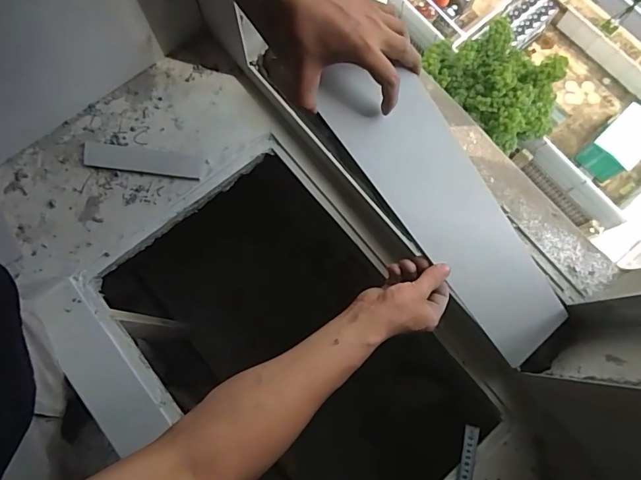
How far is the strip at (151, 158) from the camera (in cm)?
82.8
